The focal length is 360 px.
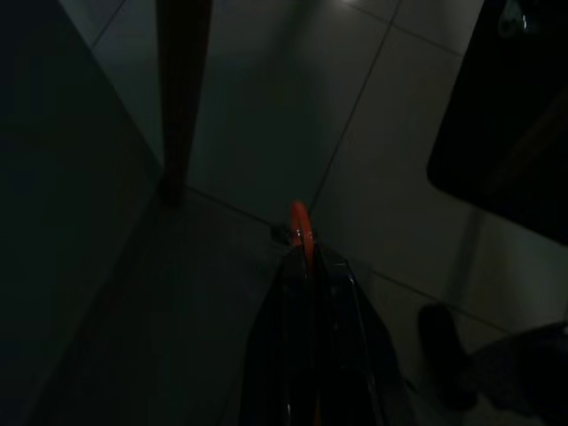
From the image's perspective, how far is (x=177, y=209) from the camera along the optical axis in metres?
0.69

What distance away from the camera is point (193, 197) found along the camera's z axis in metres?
0.70

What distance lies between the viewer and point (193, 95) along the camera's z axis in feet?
1.34

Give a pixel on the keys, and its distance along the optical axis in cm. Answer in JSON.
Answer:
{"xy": [299, 223], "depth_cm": 11.7}

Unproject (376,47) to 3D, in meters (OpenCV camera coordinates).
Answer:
(0.220, -0.395, 0.836)

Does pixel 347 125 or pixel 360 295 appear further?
pixel 347 125

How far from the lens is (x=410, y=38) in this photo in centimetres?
84.6

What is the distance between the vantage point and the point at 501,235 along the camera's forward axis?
75.9cm

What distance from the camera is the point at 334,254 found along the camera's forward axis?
0.10 meters

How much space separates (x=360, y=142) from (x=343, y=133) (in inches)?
1.63

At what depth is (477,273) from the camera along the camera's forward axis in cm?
73.3

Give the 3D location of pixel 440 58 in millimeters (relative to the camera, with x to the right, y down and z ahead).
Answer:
(377, -376, 847)

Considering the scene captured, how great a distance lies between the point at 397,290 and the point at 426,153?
0.31 meters

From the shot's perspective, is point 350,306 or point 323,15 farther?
point 323,15

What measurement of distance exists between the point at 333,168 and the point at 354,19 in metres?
0.39

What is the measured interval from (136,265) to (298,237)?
2.039 feet

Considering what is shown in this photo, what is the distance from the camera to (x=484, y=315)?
716mm

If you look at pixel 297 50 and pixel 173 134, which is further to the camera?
pixel 297 50
